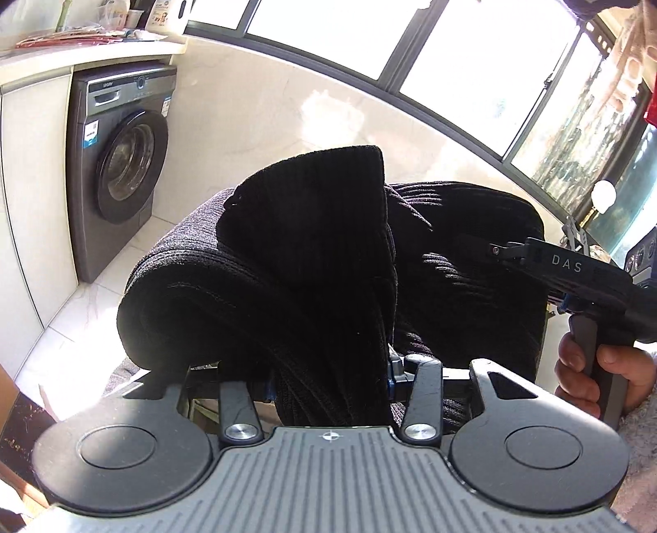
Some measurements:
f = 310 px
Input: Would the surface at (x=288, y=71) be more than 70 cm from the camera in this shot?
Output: Yes.
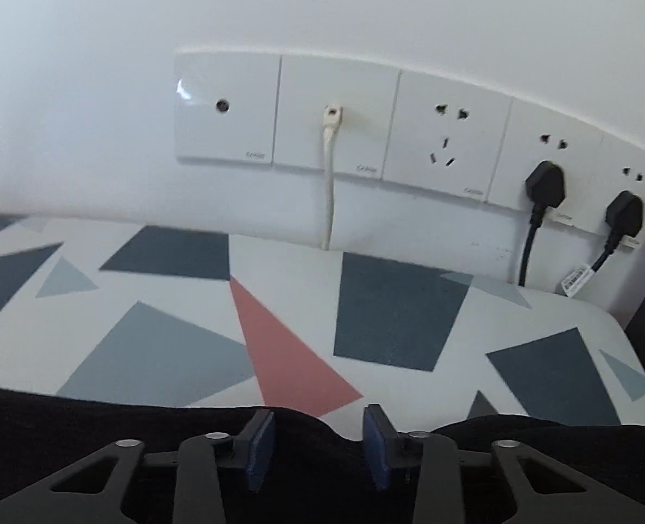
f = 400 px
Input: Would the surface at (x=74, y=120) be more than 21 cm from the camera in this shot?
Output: Yes.
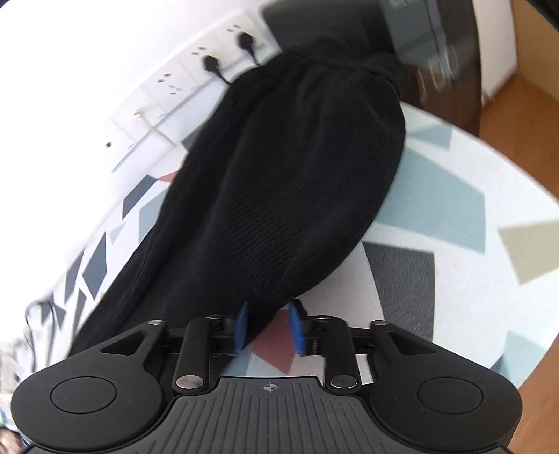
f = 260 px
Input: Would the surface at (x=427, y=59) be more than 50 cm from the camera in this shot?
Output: No.
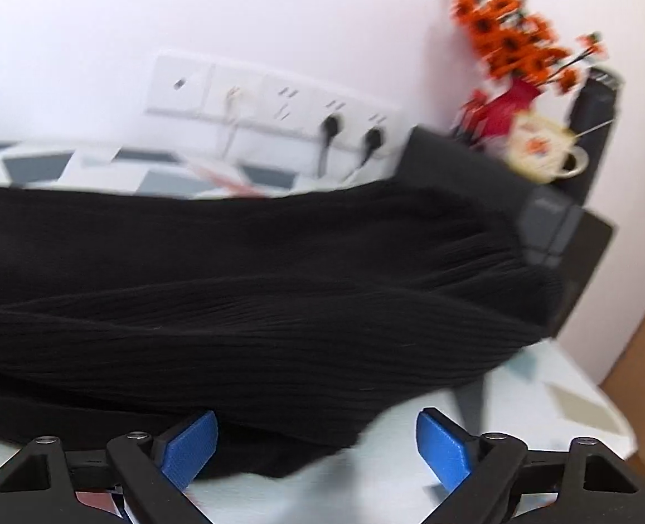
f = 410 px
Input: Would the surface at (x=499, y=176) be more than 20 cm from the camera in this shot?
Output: Yes.
